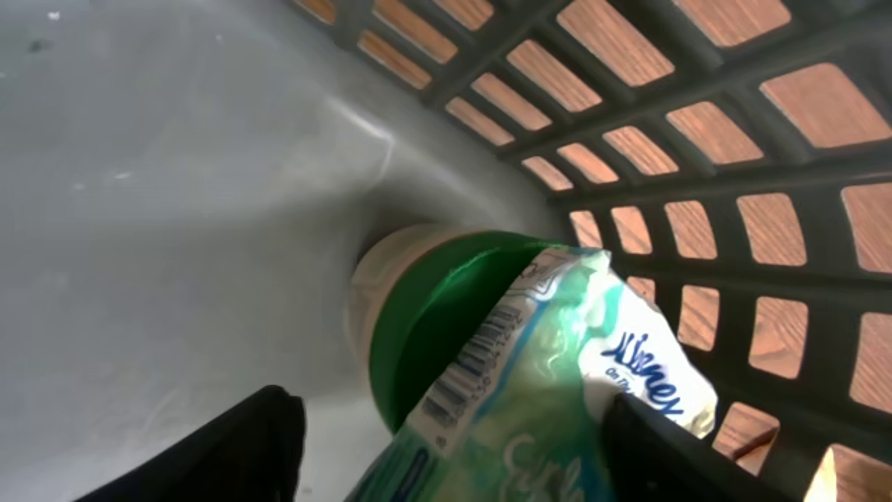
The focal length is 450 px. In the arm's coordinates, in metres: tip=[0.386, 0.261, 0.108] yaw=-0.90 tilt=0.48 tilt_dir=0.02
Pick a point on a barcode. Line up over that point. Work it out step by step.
Barcode: at (460, 388)
Where the gripper would land: (443, 412)
Offset right in the picture ≈ -0.003 m
Offset up in the picture ≈ 0.012 m
Picture right, in the arm's axes = (cos(yaw), sin(yaw)) = (cos(-0.90), sin(-0.90)) = (0.622, -0.783)
Picture up, in the arm's axes = (-sin(yaw), cos(yaw)) = (0.783, 0.622)
Move = offset right * picture right + offset up * picture up = -0.003 * (0.622, -0.783) + 0.012 * (0.783, 0.622) = (0.008, 0.010) m
New position = tip + move = (0.386, 0.261) + (0.008, 0.010) = (0.394, 0.271) m
Distance to move = sqrt(0.008^2 + 0.010^2) = 0.013 m
Lined up before the move (within 0.02 m)? 0.013 < 0.02, so yes
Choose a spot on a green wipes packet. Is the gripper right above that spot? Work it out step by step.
Green wipes packet: at (572, 343)
Where the gripper would land: (443, 412)
Offset right in the picture ≈ 0.015 m
Offset up in the picture ≈ 0.021 m
Picture right, in the arm's axes = (cos(yaw), sin(yaw)) = (cos(-0.90), sin(-0.90)) = (0.622, -0.783)
Picture up, in the arm's axes = (-sin(yaw), cos(yaw)) = (0.783, 0.622)
Move = offset right * picture right + offset up * picture up = 0.015 * (0.622, -0.783) + 0.021 * (0.783, 0.622) = (0.026, 0.001) m
New position = tip + move = (0.386, 0.261) + (0.026, 0.001) = (0.412, 0.262) m
Distance to move = sqrt(0.026^2 + 0.001^2) = 0.026 m
Lined up (within 0.02 m)? 0.026 >= 0.02, so no
